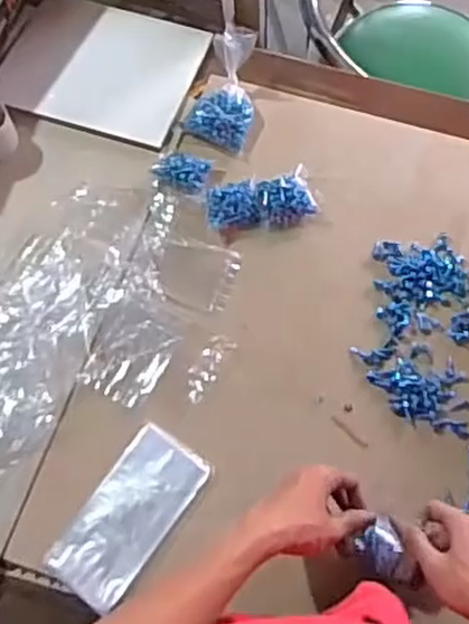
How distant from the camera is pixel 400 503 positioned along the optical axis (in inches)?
30.39

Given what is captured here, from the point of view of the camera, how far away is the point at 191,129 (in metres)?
0.924

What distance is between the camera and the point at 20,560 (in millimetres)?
795

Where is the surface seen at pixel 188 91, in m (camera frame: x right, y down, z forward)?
(-0.060, -0.289, 0.942)

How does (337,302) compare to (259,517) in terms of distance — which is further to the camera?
(337,302)

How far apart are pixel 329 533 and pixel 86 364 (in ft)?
1.027

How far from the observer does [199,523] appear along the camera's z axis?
0.807 meters

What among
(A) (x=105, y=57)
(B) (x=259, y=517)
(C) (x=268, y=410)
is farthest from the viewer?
(A) (x=105, y=57)

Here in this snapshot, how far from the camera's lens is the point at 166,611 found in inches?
22.77

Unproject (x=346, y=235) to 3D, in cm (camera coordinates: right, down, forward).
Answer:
(13.3, -9.2, 87.2)

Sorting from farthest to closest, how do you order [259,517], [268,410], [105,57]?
[105,57]
[268,410]
[259,517]

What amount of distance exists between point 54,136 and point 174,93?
6.30 inches

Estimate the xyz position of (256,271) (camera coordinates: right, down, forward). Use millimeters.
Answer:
(27, -51, 869)

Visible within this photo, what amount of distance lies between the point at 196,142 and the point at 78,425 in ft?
1.169

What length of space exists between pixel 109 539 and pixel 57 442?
4.37 inches

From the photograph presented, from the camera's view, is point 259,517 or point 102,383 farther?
point 102,383

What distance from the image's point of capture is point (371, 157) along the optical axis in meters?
0.891

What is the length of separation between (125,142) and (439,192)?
39.5cm

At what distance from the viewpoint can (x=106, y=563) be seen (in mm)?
783

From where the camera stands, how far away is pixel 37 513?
808 mm

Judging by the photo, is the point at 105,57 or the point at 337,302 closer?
the point at 337,302

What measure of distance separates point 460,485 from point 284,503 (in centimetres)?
20.9

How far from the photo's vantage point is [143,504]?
0.797m
